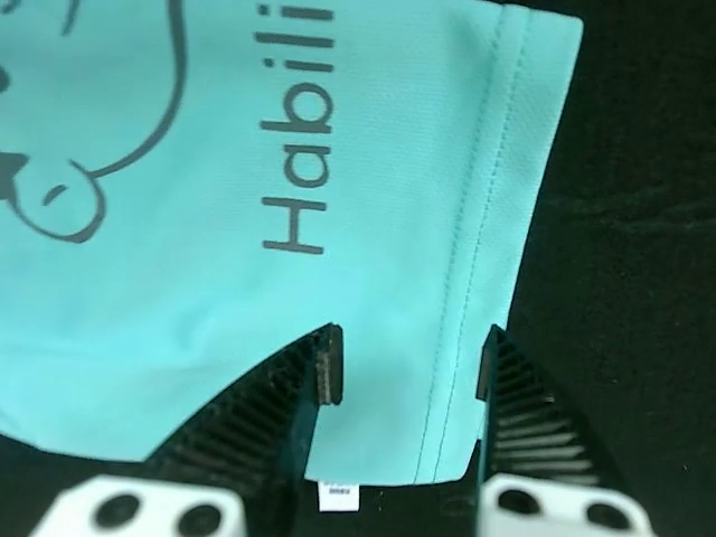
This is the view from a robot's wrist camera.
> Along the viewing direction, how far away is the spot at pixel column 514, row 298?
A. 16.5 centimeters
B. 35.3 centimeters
A
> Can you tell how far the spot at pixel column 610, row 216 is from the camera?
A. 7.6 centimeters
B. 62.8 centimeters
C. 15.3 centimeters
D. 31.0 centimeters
C
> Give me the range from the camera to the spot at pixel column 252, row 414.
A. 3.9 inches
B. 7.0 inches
A
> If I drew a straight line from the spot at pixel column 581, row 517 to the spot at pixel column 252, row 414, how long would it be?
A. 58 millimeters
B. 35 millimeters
A
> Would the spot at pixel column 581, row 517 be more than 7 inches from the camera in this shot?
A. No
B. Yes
A
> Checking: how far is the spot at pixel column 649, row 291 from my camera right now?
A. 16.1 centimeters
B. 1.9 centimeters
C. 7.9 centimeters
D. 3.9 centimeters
A
